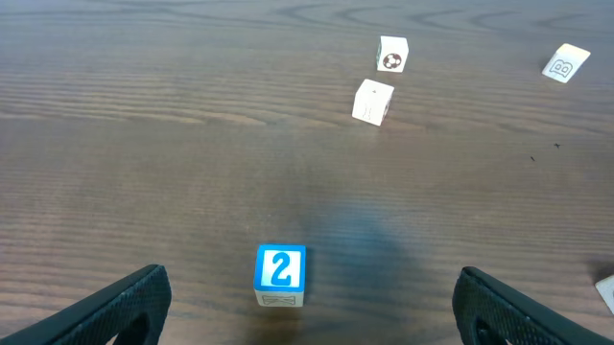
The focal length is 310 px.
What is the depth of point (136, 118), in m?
0.31
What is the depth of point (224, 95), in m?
0.34
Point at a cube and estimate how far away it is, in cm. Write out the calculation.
Location: (393, 51)
Endpoints: (390, 71), (394, 36)
Size in pixels = √((394 − 390)² + (71 − 36)²) = 35 px
Physical size ≈ 4.0 cm
Depth = focal length × physical size ÷ size in pixels = 310 × 4.0 ÷ 35 = 35.4 cm
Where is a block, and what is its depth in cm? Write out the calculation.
Location: (280, 258)
Endpoints: (279, 244), (279, 306)
Size in pixels = 306 − 244 = 62 px
Physical size ≈ 3.8 cm
Depth = focal length × physical size ÷ size in pixels = 310 × 3.8 ÷ 62 = 19.0 cm
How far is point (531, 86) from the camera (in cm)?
36.6
